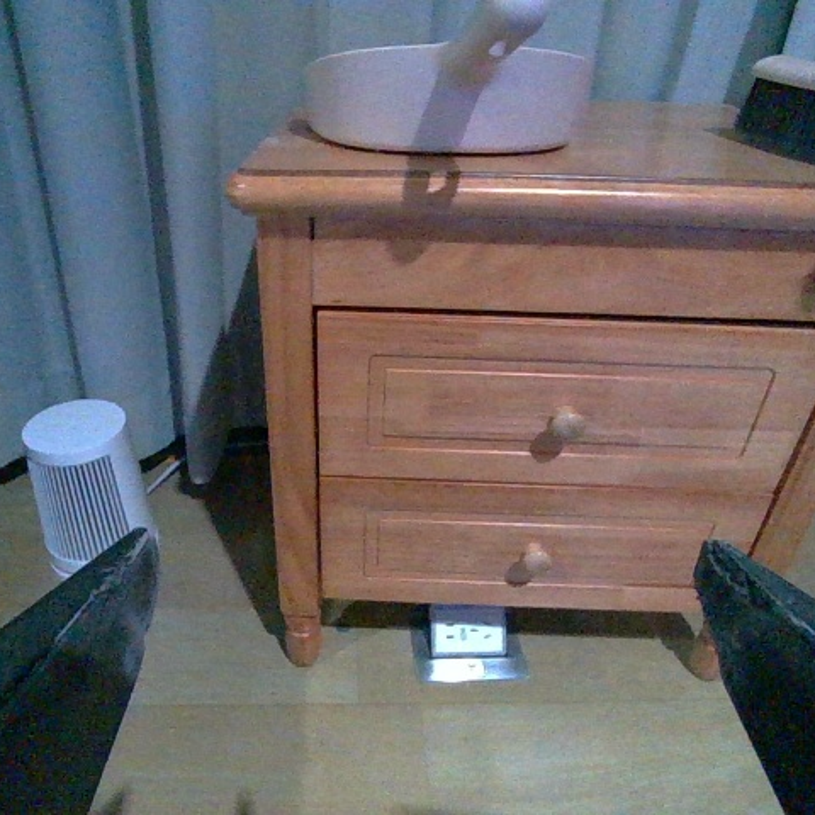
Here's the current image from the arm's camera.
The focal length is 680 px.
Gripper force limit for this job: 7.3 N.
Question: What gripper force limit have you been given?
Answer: 7.3 N

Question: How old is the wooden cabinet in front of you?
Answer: Can't tell from the photo.

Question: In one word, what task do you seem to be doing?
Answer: Unclear

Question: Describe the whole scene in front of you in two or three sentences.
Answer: A wooden cabinet with round-knobbed drawers stands on a light wood-look floor in front of blue-grey curtains. A pale round pan with a handle sits on top, and a white cylindrical object with a slatted side stands on the floor to the left. Two dark gripper fingers reach in from the left and right edges.

Question: I'm teleoperating. How do I nudge the gripper in its own frame to get to the spot at [367, 104]? Roughly is fine.
Answer: 1 centimeter to the left, 2 centimeters up and 42 centimeters forward

